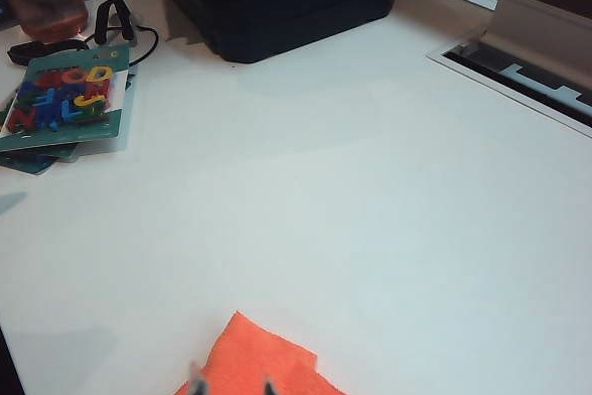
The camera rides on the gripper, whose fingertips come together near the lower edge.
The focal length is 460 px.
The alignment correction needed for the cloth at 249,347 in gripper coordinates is 0.5 inches left and 6.3 inches down.
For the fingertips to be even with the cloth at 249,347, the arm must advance 6.1 inches.
